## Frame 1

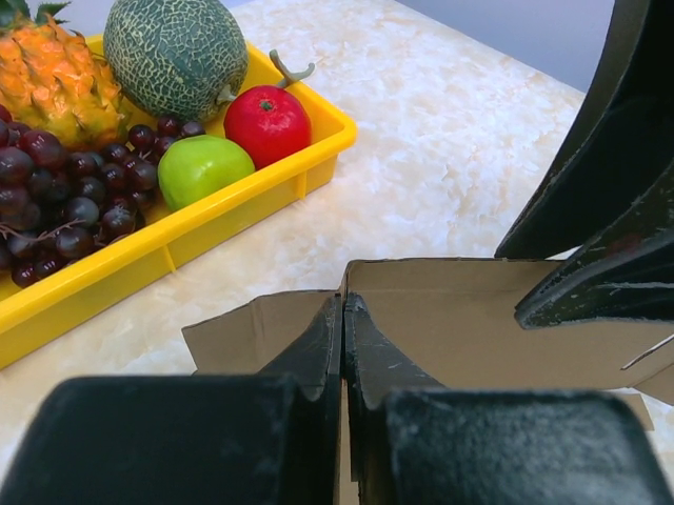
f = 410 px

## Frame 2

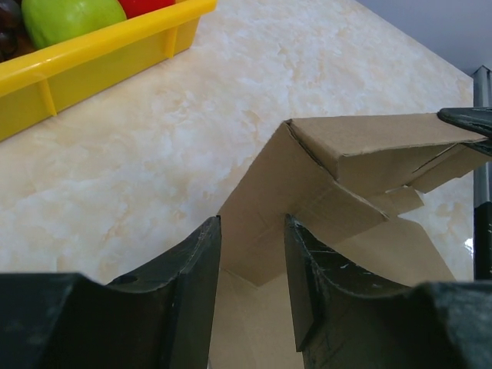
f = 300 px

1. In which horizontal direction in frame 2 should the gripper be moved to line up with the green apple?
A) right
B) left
B
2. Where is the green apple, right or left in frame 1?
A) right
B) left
B
